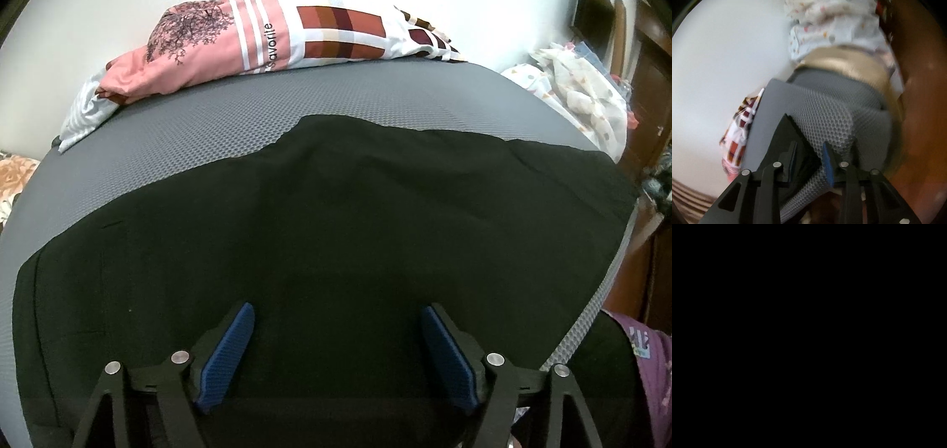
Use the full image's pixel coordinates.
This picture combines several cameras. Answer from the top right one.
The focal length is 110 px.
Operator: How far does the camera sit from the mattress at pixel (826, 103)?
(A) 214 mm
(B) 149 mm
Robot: (B) 149 mm
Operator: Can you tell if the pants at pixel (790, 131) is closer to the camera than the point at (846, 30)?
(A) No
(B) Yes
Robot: (B) Yes
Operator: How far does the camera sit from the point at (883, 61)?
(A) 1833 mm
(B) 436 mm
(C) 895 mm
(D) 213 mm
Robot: (D) 213 mm
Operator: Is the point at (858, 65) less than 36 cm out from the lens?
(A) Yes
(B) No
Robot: (A) Yes
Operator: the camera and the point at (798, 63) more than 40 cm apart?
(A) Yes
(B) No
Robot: (A) Yes
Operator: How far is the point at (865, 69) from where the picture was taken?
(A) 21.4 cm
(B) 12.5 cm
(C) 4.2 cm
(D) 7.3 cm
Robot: (A) 21.4 cm
